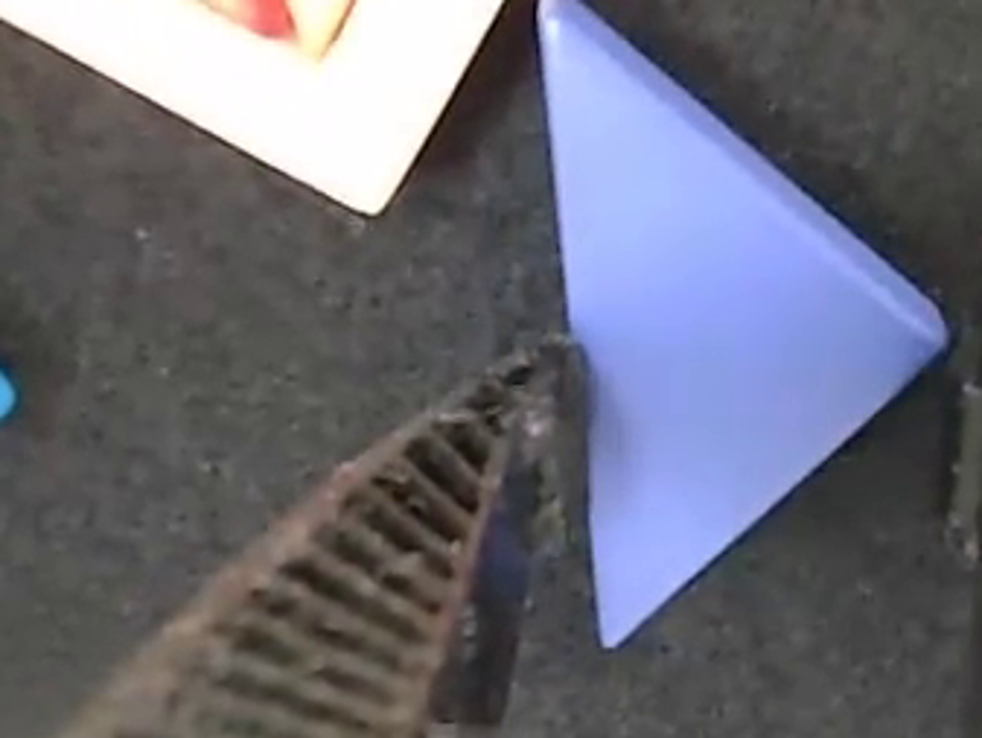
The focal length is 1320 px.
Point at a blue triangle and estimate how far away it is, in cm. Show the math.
Location: (741, 331)
Endpoints: (570, 318), (907, 284)
Apparent size = sqrt((907 - 570)^2 + (318 - 284)^2) = 339 px
True size: about 3.1 cm
Distance = focal length * true size / apparent size = 1320 * 3.1 / 339 = 12.1 cm
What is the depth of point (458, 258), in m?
0.126
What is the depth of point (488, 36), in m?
0.117
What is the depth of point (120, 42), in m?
0.112
